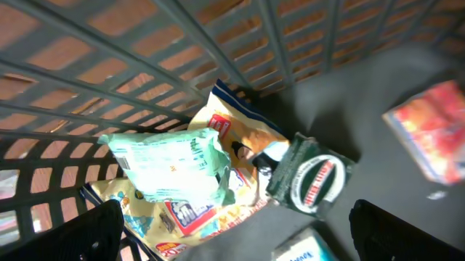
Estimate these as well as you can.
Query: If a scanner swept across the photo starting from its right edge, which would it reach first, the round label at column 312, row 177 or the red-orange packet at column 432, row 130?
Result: the red-orange packet
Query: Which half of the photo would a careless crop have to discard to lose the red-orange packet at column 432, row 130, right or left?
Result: right
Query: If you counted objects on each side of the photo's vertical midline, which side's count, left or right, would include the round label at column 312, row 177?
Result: right
